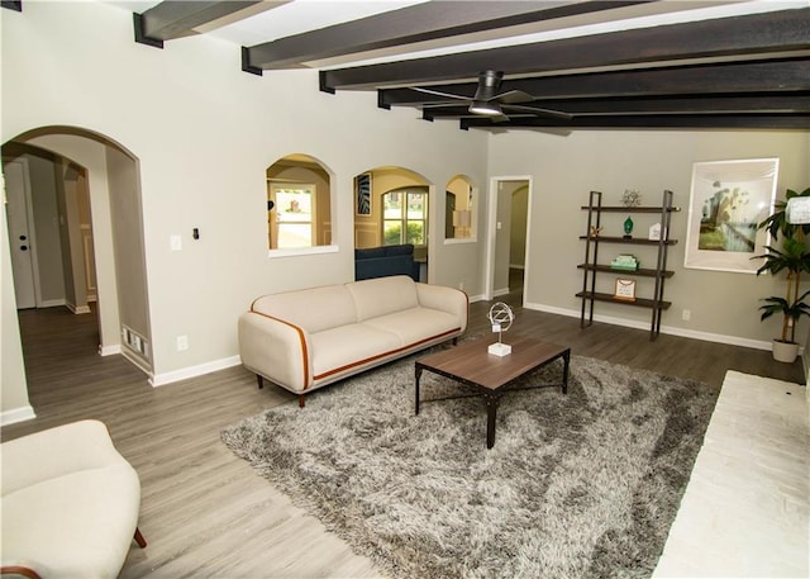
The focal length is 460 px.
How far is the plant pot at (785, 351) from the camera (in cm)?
489.1
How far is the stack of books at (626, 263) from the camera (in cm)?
604.3
